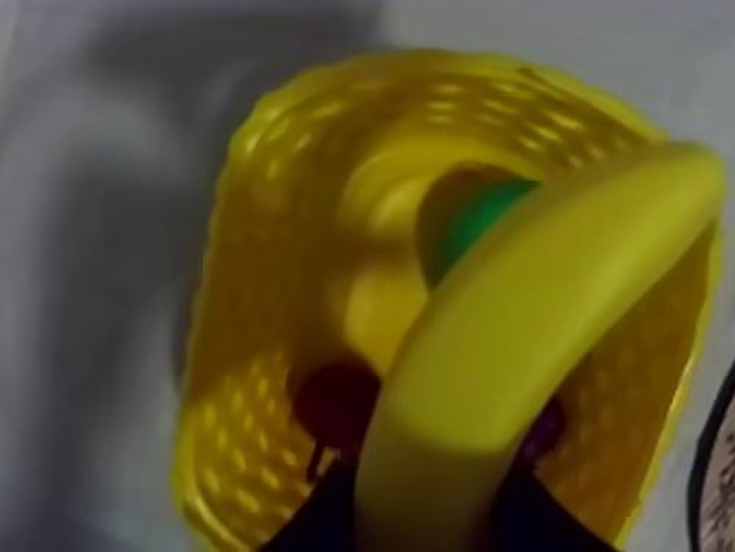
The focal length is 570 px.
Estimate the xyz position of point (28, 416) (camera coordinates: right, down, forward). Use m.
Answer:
(-0.236, 0.095, 0.333)

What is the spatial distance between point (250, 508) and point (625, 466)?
0.17 metres

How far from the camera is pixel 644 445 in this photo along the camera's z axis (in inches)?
8.09

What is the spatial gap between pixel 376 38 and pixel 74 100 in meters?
0.19

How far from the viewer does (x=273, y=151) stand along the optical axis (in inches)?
8.28

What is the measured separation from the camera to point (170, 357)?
12.63 inches

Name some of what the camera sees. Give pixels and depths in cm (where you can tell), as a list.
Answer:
- small red fruit [336, 405]: 28.4 cm
- green toy fruit [484, 213]

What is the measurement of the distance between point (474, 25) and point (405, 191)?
4.17 inches

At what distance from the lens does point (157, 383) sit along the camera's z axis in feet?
1.06

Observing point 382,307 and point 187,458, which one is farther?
point 382,307

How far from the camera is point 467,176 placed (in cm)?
26.9

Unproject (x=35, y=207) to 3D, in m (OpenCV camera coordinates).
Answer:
(-0.211, -0.043, 0.313)

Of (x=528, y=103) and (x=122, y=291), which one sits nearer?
(x=528, y=103)

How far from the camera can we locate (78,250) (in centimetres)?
31.6

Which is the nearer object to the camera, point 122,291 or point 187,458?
point 187,458

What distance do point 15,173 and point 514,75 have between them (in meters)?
0.30

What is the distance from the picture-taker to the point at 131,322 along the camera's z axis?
12.61 inches

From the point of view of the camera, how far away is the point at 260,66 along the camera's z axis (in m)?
0.30
